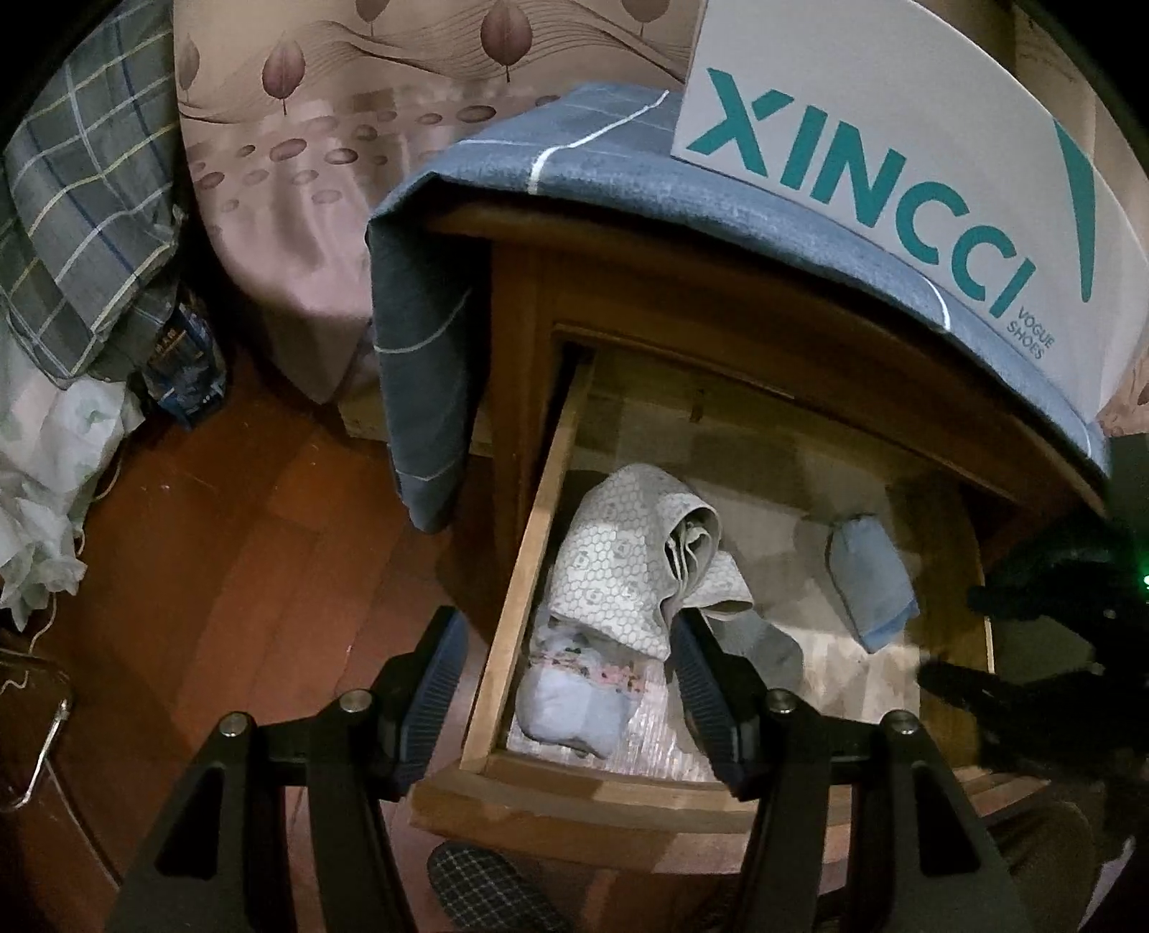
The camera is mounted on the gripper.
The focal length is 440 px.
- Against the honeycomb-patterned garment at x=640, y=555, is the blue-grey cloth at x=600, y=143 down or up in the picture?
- up
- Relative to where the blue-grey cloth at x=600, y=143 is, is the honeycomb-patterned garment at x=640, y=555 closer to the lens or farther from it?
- farther
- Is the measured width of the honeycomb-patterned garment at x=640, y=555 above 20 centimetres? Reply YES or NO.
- NO
